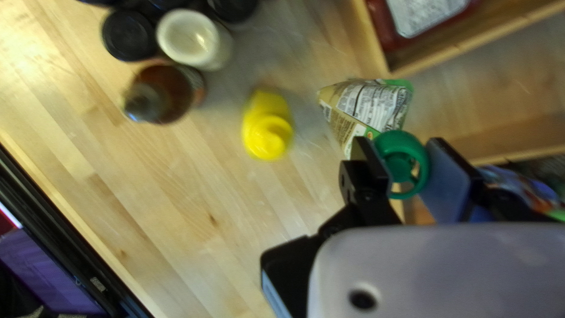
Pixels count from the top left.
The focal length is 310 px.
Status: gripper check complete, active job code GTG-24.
### Is the spot seen at (366,35) less than 500 mm away from where the picture was taken? Return JSON.
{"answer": true}

### How far apart, point to point, are the spot seen at (366,35) and the spot at pixel (104,233), in millimeters? Return JSON.
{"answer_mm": 416}

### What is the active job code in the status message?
The job code is GTG-24.

### For this image, determine the depth of the pouch seen at (367,109). (Unit: millimeters) Return JSON.
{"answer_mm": 215}

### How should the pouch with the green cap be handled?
Grip gently, avoid squeezing it.

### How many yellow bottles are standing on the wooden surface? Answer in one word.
One

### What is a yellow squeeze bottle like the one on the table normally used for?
It is normally used to hold and squeeze out a condiment such as mustard.

